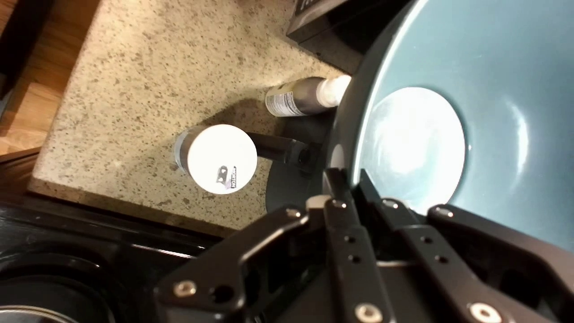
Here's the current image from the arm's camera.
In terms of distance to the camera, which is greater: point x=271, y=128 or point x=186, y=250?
Point x=271, y=128.
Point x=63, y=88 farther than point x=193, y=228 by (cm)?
About 59.9 centimeters.
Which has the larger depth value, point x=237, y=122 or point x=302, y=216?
Point x=237, y=122.
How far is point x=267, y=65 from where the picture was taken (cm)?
About 55.6 centimeters.
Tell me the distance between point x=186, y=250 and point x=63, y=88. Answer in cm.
About 97.9 centimeters.
